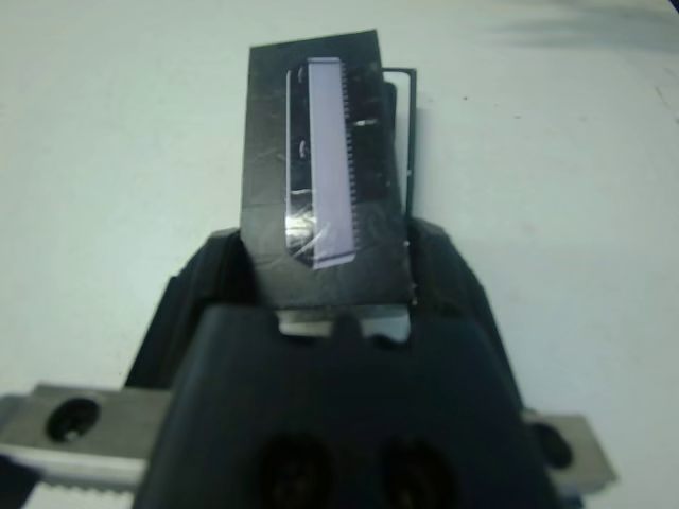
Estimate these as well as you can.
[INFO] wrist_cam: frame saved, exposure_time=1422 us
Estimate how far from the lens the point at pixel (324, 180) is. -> 10 centimetres.
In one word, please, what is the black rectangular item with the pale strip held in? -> Gripper
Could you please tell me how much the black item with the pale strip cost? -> The photo can't tell that.
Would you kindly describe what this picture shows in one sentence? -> A dark robotic gripper is holding a black rectangular item with a pale lavender strip on its face, above a plain whitish surface.
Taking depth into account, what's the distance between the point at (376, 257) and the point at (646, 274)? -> 13 centimetres.
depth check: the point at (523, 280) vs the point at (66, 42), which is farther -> The point at (66, 42).
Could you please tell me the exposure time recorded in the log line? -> The recorded exposure time is 1422 us.
